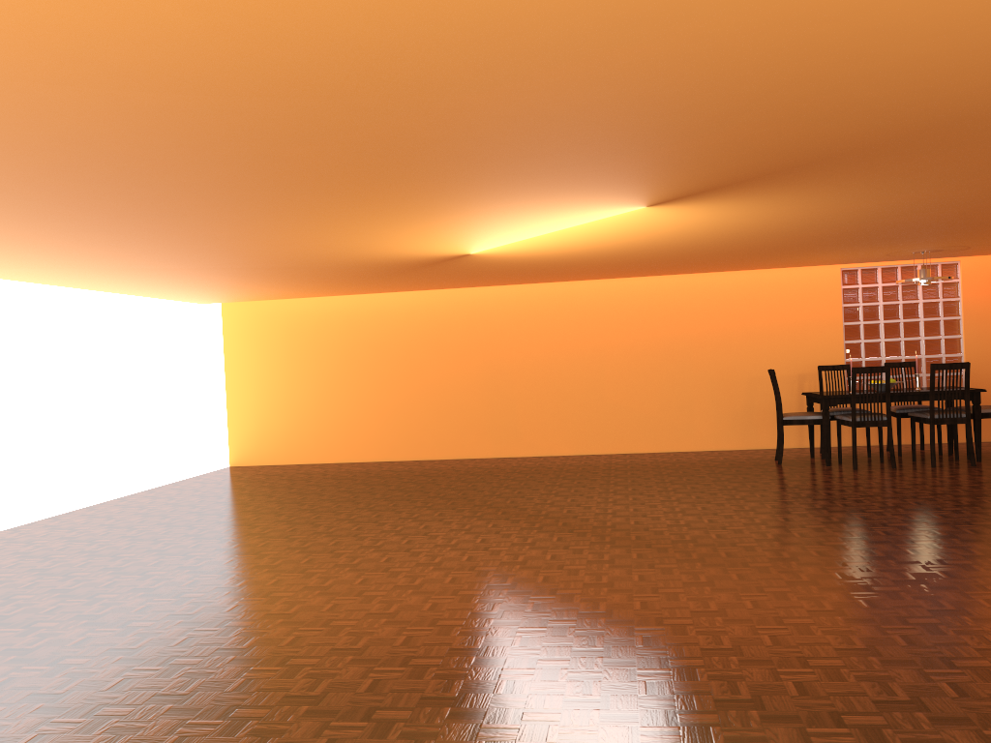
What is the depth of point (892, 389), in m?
7.147
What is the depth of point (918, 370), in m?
7.122
